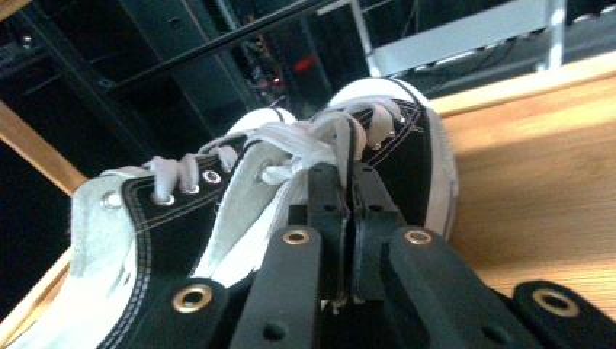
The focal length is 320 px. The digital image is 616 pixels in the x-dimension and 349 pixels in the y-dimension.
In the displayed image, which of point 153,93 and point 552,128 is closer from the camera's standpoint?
point 552,128

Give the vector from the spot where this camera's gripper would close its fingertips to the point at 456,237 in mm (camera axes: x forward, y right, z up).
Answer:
(35, 61, -23)

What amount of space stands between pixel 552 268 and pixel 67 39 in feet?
4.785

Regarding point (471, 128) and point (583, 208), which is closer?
point (583, 208)

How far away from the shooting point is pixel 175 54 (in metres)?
1.307

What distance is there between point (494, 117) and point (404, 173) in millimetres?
107

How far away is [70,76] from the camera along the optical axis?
112.1 cm

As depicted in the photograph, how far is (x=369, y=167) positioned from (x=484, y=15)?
1597 millimetres

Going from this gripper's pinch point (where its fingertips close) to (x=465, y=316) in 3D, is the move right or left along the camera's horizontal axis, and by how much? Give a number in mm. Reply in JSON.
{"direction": "right", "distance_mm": 17}

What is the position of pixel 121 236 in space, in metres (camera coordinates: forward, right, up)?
(0.149, -0.088, -0.030)

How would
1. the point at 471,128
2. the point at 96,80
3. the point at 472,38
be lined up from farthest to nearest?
1. the point at 472,38
2. the point at 96,80
3. the point at 471,128

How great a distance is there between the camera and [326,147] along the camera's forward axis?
4.70 inches

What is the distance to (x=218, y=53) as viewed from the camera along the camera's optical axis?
1211 millimetres

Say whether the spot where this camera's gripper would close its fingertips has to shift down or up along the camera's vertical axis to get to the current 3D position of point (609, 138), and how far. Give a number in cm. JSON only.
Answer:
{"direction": "up", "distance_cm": 2.4}

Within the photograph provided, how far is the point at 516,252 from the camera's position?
0.131 metres

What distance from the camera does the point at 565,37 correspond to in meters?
1.588

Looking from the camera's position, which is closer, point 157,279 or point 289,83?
point 157,279

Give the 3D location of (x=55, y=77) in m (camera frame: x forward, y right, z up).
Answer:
(1.110, -0.892, 0.341)

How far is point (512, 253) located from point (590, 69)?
148 millimetres

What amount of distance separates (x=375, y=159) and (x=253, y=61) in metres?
1.578

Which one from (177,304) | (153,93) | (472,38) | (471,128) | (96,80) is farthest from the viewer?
(472,38)

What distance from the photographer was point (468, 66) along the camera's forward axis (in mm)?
1779

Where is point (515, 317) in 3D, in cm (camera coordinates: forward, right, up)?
(5.0, 3.3, -2.3)

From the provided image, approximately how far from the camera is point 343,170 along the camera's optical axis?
10.6 cm

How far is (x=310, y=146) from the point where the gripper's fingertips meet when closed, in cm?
2.0

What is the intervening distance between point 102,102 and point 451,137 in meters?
1.342

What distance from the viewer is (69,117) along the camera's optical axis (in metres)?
1.138
